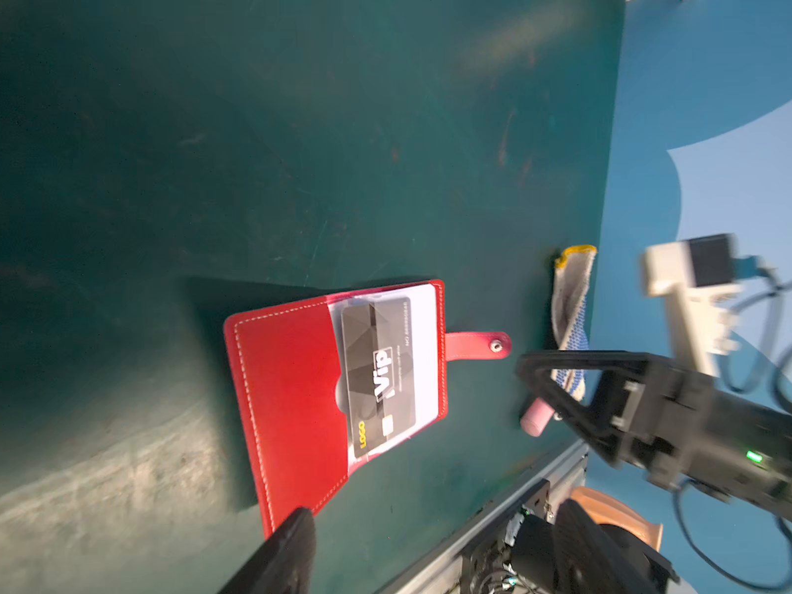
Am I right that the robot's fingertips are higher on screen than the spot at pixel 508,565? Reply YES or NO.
YES.

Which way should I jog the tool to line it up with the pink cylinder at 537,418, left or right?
Right!

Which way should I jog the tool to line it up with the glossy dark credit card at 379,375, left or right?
Left!

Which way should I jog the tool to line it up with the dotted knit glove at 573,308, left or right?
Right!

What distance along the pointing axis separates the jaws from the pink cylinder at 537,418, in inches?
Roughly 8.9 inches ahead of the tips.

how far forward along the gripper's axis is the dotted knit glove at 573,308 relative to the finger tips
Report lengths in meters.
0.281 meters ahead.

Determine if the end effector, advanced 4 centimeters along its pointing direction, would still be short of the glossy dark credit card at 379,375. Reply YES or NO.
YES

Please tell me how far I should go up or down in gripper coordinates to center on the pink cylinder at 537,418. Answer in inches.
The up/down offset of the pink cylinder at 537,418 from the tool axis, in gripper coordinates, is 7.2 inches down.

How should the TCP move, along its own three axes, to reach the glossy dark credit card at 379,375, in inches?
It's 1.3 inches to the left, 1.4 inches down and 4.1 inches forward in the gripper's frame.

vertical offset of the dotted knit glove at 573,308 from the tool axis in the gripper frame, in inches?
The up/down move of the end effector in its own frame that lines it up with the dotted knit glove at 573,308 is 3.1 inches down.

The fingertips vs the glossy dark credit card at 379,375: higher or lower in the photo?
The fingertips are lower in the photo.

